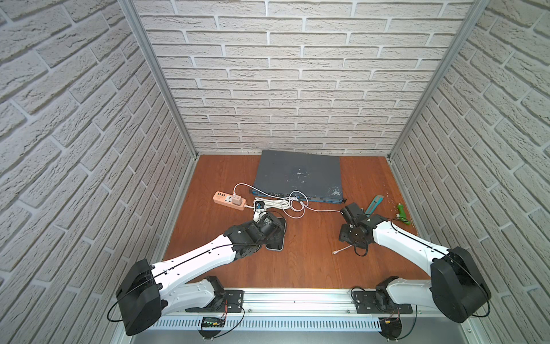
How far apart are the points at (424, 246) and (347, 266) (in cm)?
41.1
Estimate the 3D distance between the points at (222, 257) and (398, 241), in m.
0.452
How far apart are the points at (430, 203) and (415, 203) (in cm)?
11.2
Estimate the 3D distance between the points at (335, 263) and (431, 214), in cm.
49.9
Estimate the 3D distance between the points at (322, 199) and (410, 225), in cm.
41.8
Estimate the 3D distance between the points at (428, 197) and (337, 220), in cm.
43.5
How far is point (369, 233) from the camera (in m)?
0.623
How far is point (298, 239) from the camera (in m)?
0.911
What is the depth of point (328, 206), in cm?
101.5
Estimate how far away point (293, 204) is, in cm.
101.6
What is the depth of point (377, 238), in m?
0.600
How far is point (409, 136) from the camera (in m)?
1.116
